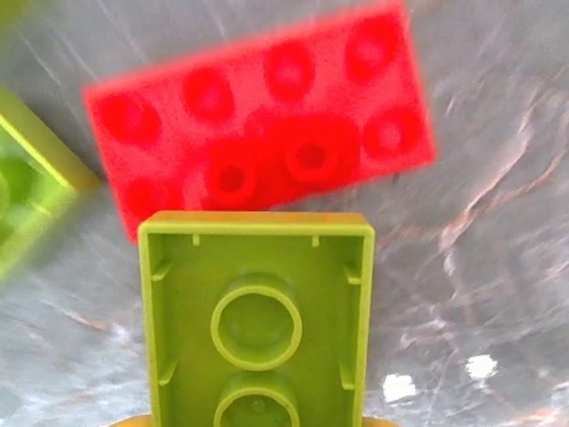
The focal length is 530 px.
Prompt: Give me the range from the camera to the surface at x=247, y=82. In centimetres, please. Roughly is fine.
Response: approx. 10 centimetres

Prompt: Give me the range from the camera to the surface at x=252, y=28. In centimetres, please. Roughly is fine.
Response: approx. 12 centimetres

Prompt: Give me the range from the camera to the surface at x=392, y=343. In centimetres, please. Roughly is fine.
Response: approx. 13 centimetres

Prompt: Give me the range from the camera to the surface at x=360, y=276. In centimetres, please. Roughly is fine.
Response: approx. 7 centimetres

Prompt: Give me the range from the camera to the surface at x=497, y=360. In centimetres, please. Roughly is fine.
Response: approx. 13 centimetres

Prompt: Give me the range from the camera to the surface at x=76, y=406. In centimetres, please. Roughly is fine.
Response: approx. 13 centimetres

